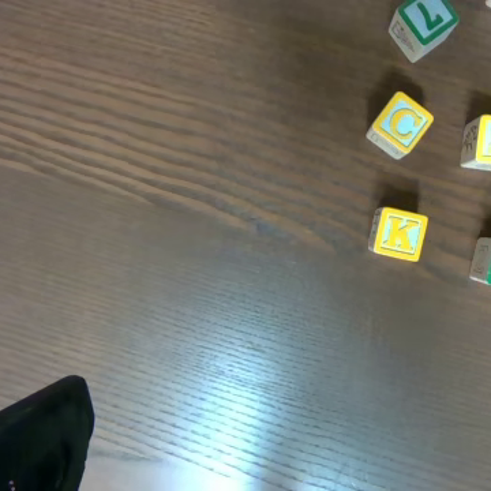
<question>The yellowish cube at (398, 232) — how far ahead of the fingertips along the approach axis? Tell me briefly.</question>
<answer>19.0 centimeters in the pointing direction.</answer>
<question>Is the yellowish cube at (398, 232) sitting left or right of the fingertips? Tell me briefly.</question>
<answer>Right, as far as I can tell.</answer>
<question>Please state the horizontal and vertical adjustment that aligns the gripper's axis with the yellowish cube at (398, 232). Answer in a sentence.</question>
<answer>Move 6.0 centimeters to the right and 4.6 centimeters down.</answer>
